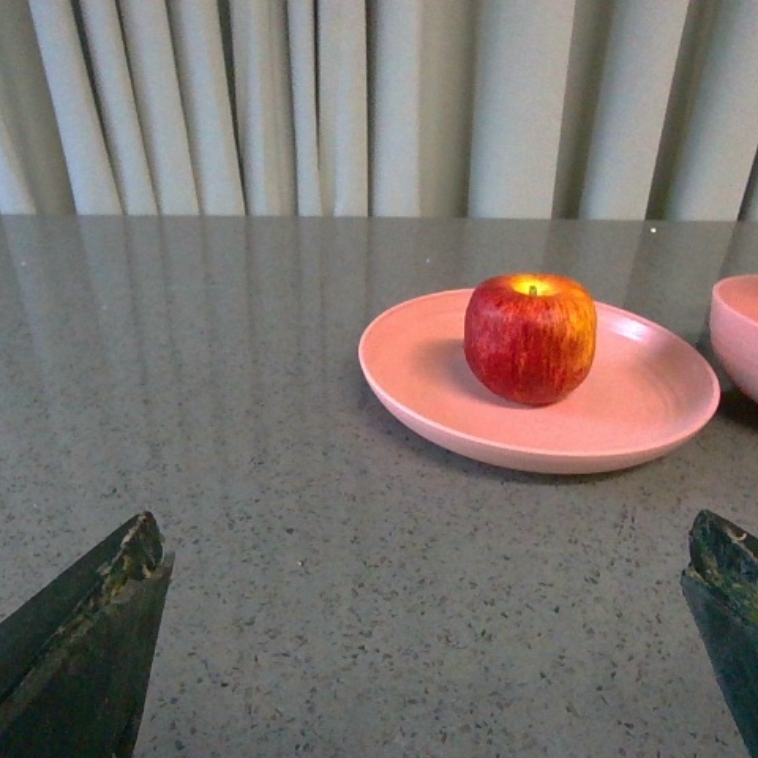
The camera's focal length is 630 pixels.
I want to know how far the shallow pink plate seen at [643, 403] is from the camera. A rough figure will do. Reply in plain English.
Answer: The shallow pink plate seen at [643, 403] is at a depth of 35 cm.
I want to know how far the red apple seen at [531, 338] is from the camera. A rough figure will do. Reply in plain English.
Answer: The red apple seen at [531, 338] is at a depth of 31 cm.
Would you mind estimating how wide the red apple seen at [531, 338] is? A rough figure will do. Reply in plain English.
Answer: The physical width of the red apple seen at [531, 338] comes out to 7 cm.
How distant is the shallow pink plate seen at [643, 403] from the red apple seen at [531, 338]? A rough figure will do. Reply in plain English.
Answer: The distance separating the red apple seen at [531, 338] and the shallow pink plate seen at [643, 403] is roughly 8 cm.
